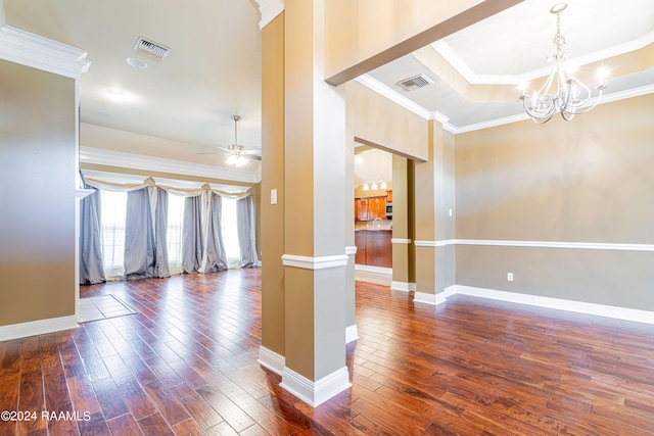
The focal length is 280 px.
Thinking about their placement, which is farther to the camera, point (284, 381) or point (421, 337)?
point (421, 337)

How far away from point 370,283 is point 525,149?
3.43 m

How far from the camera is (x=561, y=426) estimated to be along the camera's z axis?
5.32ft

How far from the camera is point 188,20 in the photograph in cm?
256

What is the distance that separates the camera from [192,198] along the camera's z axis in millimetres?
7074

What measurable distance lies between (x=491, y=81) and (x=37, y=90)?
5379mm

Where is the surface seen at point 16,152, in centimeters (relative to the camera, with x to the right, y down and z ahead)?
(-319, -67, 288)

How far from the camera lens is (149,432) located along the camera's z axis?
1.54 metres

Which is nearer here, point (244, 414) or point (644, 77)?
point (244, 414)

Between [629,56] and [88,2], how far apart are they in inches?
213

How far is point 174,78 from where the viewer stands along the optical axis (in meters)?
3.51

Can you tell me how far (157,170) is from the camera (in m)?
6.55

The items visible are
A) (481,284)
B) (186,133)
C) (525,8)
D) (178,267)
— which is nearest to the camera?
(525,8)

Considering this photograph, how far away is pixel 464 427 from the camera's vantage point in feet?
5.25

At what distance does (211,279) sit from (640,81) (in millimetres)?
7467

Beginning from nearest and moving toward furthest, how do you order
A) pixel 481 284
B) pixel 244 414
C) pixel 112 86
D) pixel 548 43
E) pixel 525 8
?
pixel 244 414, pixel 525 8, pixel 548 43, pixel 112 86, pixel 481 284

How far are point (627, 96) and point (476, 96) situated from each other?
1750 mm

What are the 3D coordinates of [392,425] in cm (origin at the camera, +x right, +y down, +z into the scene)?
(38, 119, 161)

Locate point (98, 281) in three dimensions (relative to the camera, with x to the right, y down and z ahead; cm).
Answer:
(-460, 128, 564)

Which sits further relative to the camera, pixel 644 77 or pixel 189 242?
pixel 189 242

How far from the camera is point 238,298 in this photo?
14.7 feet

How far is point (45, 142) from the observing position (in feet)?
9.91

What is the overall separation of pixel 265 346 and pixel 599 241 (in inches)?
170
